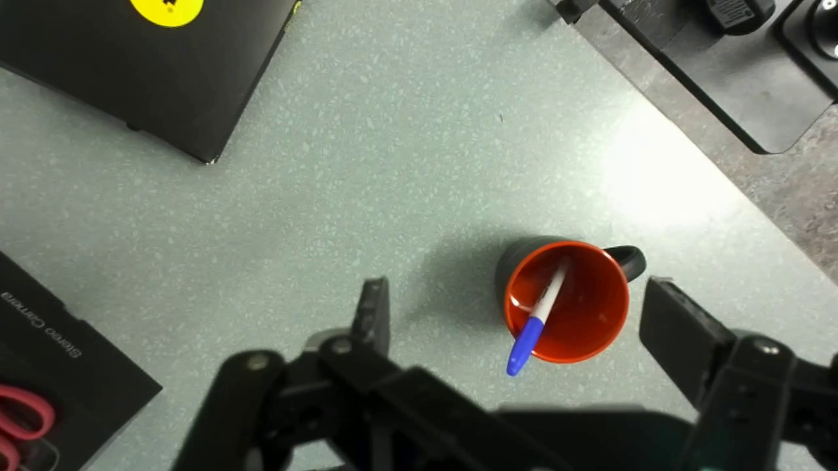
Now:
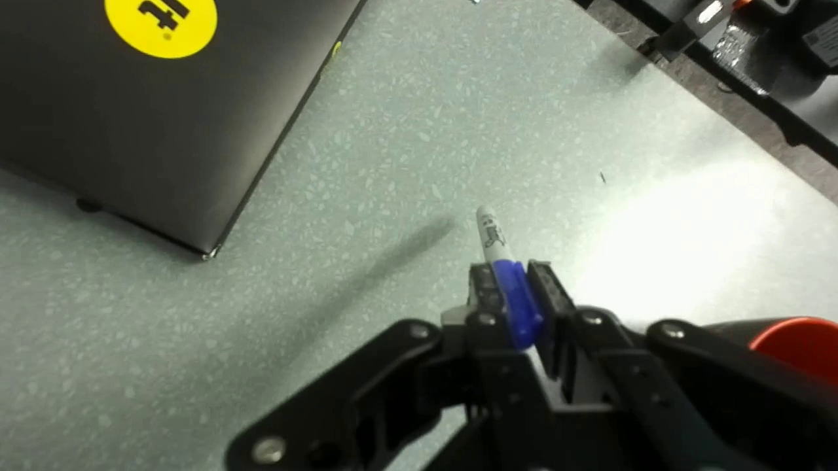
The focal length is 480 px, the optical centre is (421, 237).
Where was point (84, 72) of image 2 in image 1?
[119, 38]
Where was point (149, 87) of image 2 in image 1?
[162, 48]
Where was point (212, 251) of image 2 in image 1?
[212, 160]
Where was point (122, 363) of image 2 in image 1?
[165, 224]
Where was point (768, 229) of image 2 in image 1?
[632, 166]
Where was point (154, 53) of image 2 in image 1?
[161, 23]
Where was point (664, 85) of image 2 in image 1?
[570, 39]
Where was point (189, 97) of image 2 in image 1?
[189, 54]
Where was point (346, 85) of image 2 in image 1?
[307, 34]
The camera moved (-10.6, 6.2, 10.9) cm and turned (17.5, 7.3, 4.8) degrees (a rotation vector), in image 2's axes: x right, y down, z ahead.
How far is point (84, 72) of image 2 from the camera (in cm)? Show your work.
Match in image 1: (119, 38)
Lens distortion: small
Corrected for the turn = (119, 38) rotated by (-17.5, -7.3, -4.8) degrees = (41, 213)
Parallax in y = 213 - 72 = 141 px
Pixels from centre = 213 - 237 = -24 px
Depth = (focal length * move down - pixels from centre * move ahead) / parallax = (480 * 6.2 - (-24) * 10.9) / 141 = (2976 - (-261.6)) / 141 = 3237.6 / 141 = 23.0 cm
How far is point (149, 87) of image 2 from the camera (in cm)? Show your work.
Match in image 1: (162, 48)
Lens distortion: small
Corrected for the turn = (162, 48) rotated by (-17.5, -7.3, -4.8) degrees = (88, 220)
Parallax in y = 220 - 87 = 133 px
Pixels from centre = 220 - 237 = -17 px
Depth = (focal length * move down - pixels from centre * move ahead) / parallax = (480 * 6.2 - (-17) * 10.9) / 133 = (2976 - (-185.3)) / 133 = 3161.3 / 133 = 23.8 cm
